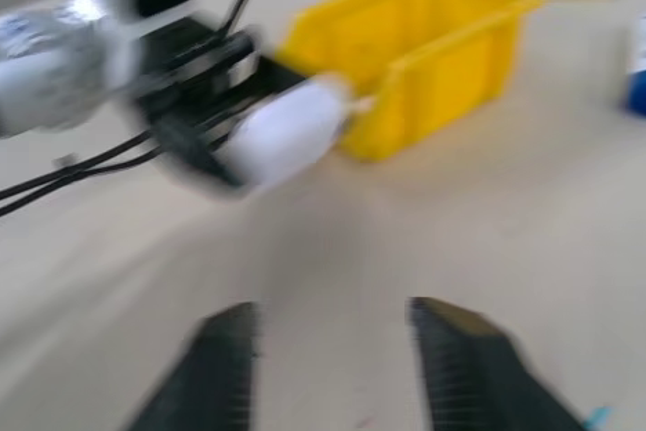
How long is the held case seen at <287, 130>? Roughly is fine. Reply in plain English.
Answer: around 6 cm
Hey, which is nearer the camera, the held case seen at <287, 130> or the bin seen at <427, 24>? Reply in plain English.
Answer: The held case, by the look of it.
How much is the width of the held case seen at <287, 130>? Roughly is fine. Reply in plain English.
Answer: roughly 3 cm
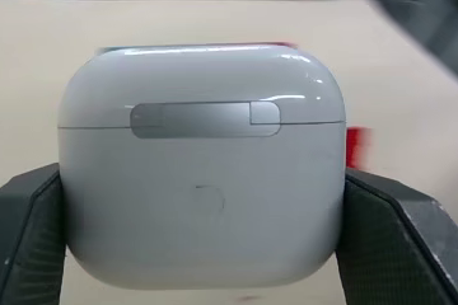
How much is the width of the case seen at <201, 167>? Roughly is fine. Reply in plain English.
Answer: roughly 5 cm
